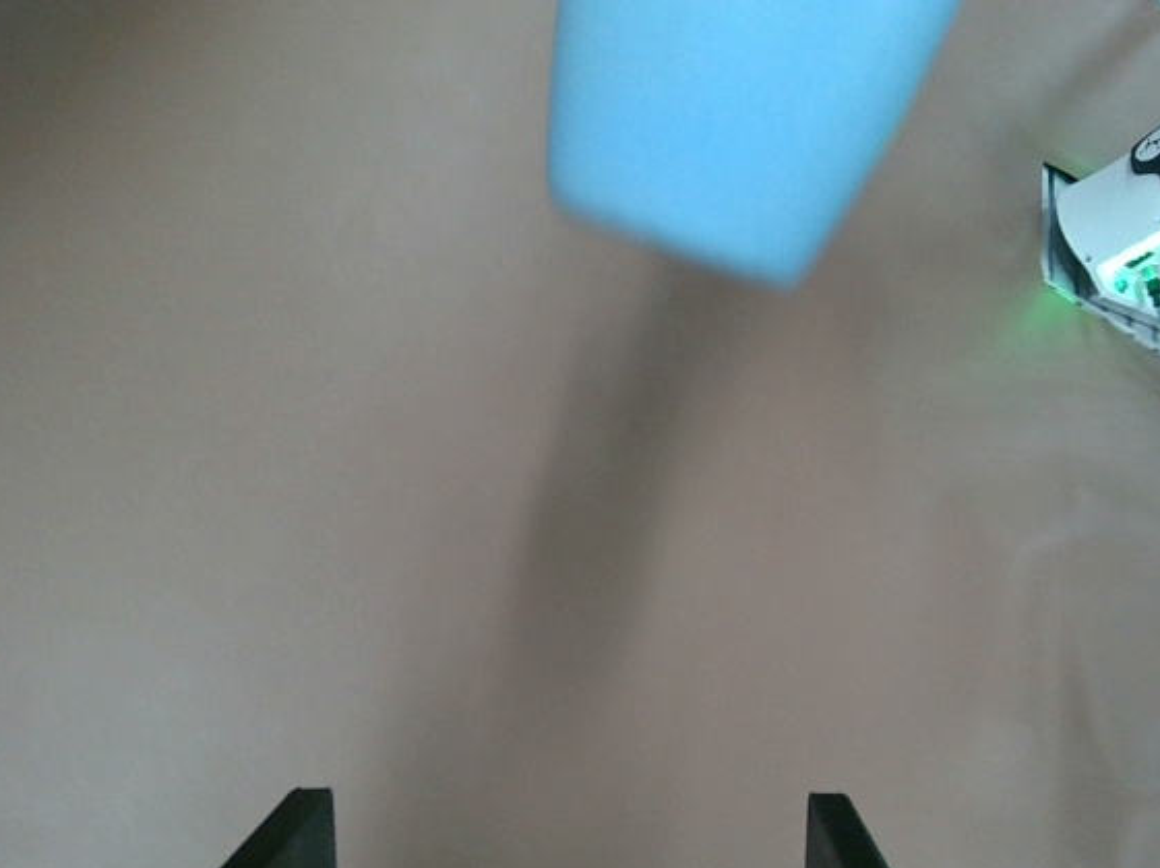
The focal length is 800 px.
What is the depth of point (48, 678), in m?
0.389
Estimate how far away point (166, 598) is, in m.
0.421
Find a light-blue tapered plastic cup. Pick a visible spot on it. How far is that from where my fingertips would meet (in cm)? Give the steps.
Where the fingertips would meet: pixel (574, 807), depth ≈ 16.4 cm
Light-blue tapered plastic cup: pixel (722, 129), depth ≈ 24.0 cm
Ahead = object depth − fingertip depth = 24.0 − 16.4 = 7.6 cm
Right of the fingertips ≈ 4.0 cm
Down from the fingertips ≈ -17.5 cm
Distance = √(ahead² + right² + down²) = √(7.6² + 4.0² + (-17.5)²) = 19.5 cm
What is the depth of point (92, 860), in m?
0.372
